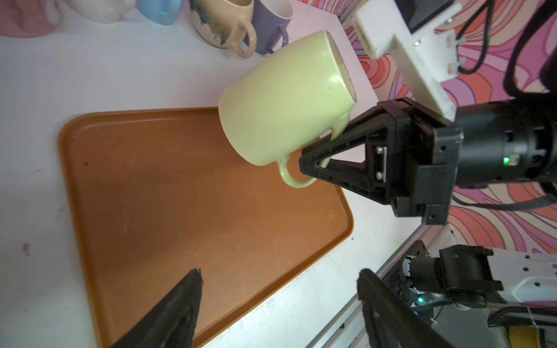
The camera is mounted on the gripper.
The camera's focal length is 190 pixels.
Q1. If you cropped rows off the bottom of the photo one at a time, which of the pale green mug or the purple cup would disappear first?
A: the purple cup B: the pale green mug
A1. B

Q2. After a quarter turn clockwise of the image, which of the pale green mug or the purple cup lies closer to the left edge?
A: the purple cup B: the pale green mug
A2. B

